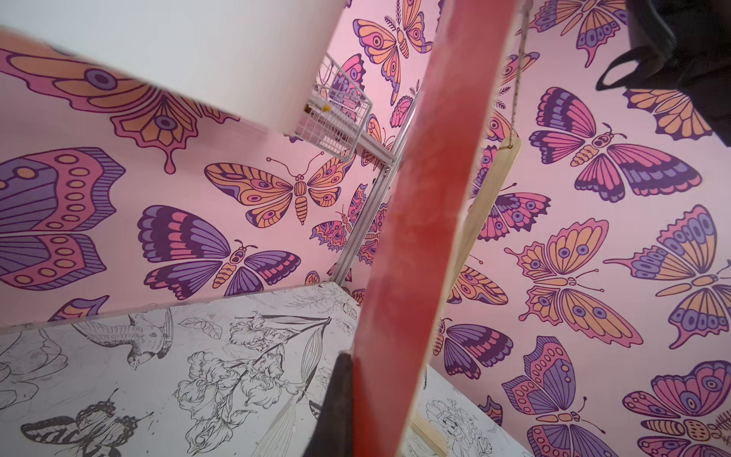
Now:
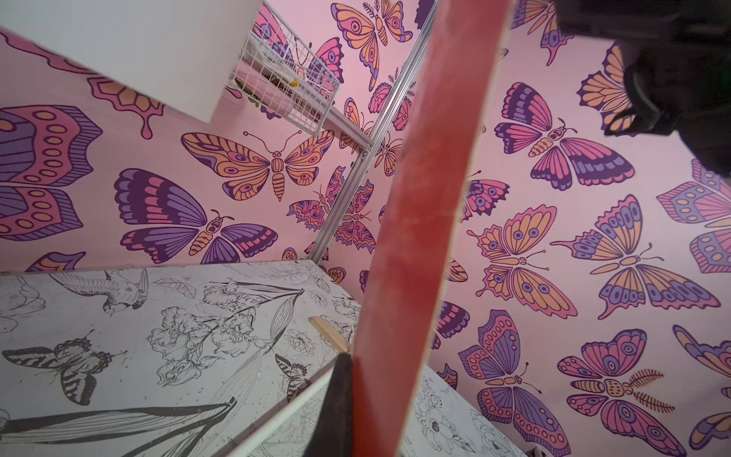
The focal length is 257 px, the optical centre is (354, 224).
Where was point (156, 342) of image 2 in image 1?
[183, 397]
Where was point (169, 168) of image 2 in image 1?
[192, 201]
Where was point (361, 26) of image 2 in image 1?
[383, 40]
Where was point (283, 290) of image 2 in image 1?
[310, 321]
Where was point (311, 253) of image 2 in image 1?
[334, 274]
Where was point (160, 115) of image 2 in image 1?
[183, 148]
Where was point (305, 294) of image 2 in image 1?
[332, 323]
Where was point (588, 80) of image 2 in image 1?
hidden
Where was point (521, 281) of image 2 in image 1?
[571, 304]
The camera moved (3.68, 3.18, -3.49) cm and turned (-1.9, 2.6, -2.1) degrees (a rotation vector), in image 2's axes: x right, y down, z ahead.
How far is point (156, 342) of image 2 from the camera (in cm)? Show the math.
In image 1: (183, 397)
Lens distortion: small, but non-square pixels can throw off triangulation
Depth ≈ 34.4 cm
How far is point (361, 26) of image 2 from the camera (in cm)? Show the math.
In image 1: (383, 40)
Lens distortion: small, but non-square pixels can throw off triangulation
Depth ≈ 59.8 cm
